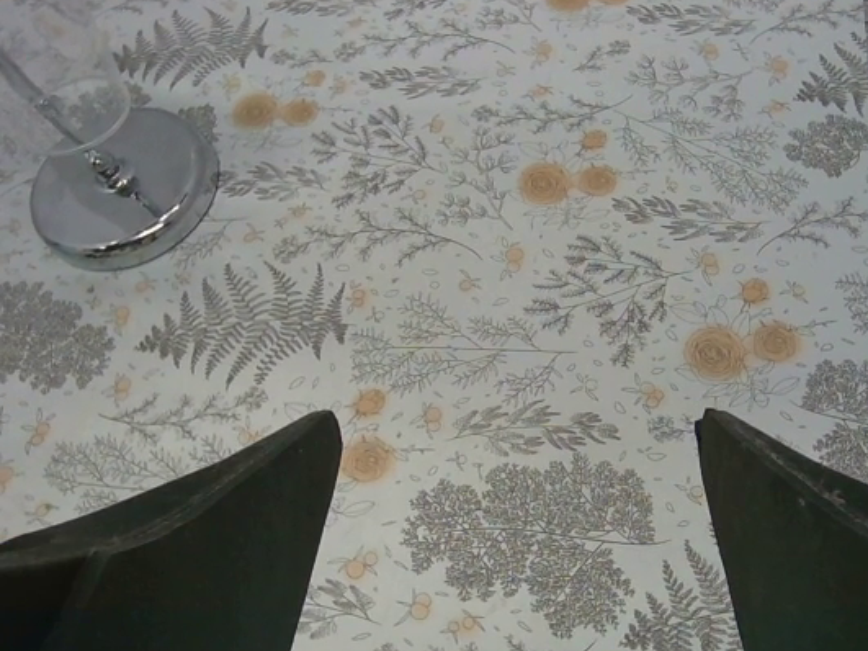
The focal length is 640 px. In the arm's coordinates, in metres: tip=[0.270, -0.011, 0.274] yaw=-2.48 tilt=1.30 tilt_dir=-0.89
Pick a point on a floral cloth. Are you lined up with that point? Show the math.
Floral cloth: at (535, 216)
Spot straight below the gripper: (557, 555)
Error right in the picture ≈ -0.011 m
Error up in the picture ≈ 0.240 m
Picture right, in the arm's axes = (cos(yaw), sin(yaw)) = (cos(-2.48), sin(-2.48)) = (-0.789, -0.614)
Picture up, in the arm's axes = (-sin(yaw), cos(yaw)) = (0.614, -0.789)
Move = error right * picture right + error up * picture up = -0.011 * (-0.789, -0.614) + 0.240 * (0.614, -0.789) = (0.156, -0.183) m
Target = tip + move = (0.270, -0.011) + (0.156, -0.183) = (0.426, -0.194) m
Length of the move = sqrt(0.156^2 + (-0.183)^2) = 0.240 m
Lined up (within 0.02 m)? 0.240 >= 0.02, so no
